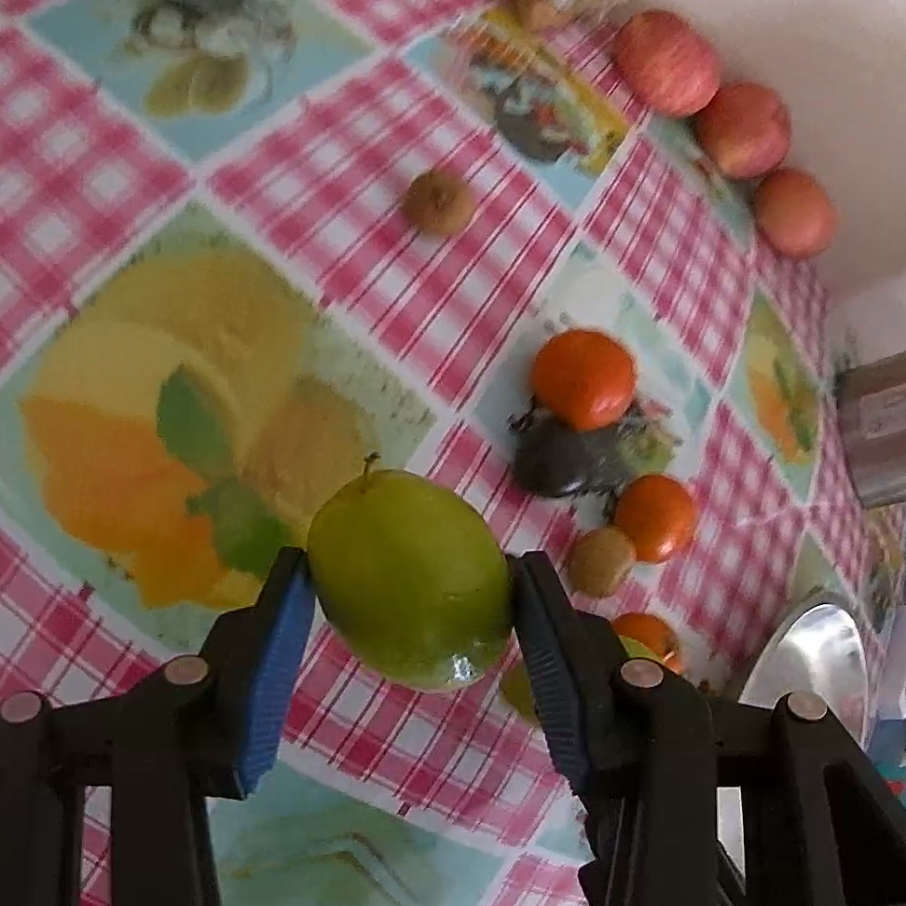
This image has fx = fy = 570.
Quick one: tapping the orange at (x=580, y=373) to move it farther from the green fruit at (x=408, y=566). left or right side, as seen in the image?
left
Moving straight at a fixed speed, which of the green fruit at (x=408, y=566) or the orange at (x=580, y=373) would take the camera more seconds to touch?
the orange
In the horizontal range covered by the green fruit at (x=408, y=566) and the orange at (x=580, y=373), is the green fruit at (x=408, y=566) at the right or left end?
left
